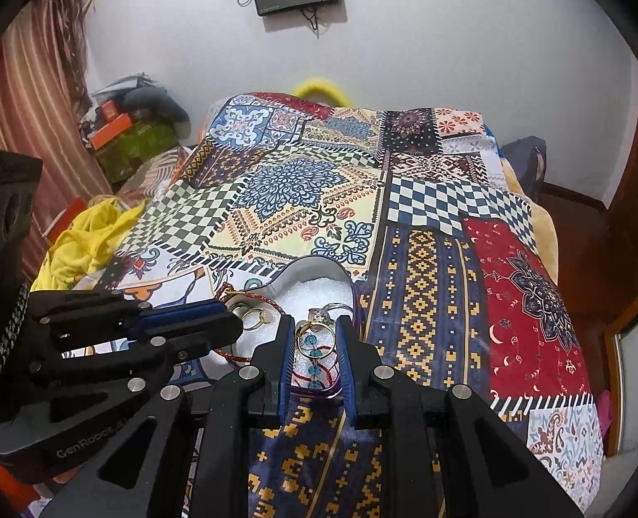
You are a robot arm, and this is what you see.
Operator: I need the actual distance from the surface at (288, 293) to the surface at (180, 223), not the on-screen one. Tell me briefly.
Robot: ~18.7cm
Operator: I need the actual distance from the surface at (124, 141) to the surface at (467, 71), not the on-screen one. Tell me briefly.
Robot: ~187.8cm
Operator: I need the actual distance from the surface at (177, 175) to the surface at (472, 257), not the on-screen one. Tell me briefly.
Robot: ~51.3cm
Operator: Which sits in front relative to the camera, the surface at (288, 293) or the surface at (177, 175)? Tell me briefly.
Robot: I'd say the surface at (288, 293).
